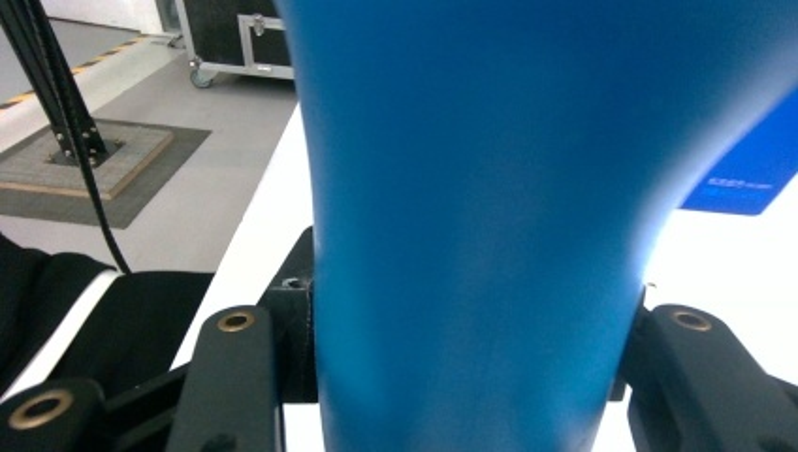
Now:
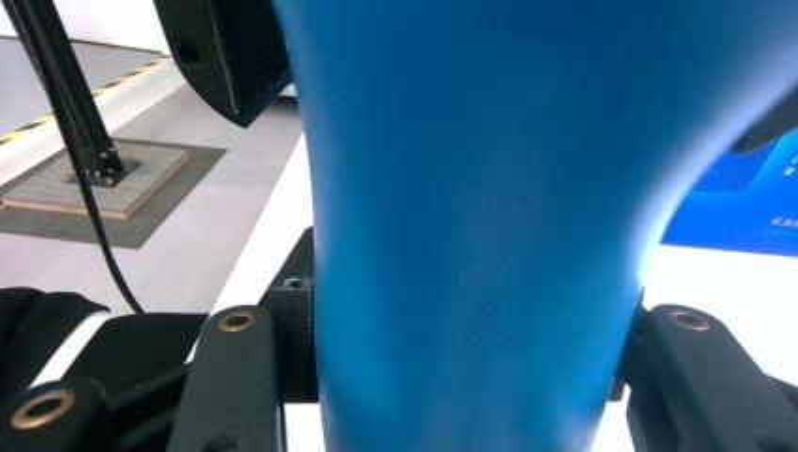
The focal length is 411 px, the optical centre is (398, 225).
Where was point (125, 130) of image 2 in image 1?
[106, 111]
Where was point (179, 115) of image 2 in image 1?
[161, 96]
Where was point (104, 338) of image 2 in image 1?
[115, 293]
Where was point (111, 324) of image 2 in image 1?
[121, 282]
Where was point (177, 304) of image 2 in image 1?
hidden
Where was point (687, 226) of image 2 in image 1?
hidden
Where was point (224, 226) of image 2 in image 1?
[211, 207]
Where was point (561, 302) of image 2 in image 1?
on the gripper
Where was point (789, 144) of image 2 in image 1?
hidden
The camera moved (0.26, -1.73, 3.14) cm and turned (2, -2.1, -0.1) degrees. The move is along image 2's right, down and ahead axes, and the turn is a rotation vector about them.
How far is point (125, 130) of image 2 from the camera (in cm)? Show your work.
In image 1: (106, 111)
Lens distortion: small
Corrected for the turn = (106, 111) rotated by (-2, 2.1, 0.1) degrees = (131, 128)
Disparity in x = 131 - 125 = 6 px, too small to triangulate
Estimated depth ≈ 175.4 cm
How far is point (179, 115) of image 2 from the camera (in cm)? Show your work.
In image 1: (161, 96)
Lens distortion: small
Corrected for the turn = (161, 96) rotated by (-2, 2.1, 0.1) degrees = (183, 114)
Disparity in x = 183 - 179 = 4 px, too small to triangulate
Estimated depth ≈ 189.9 cm
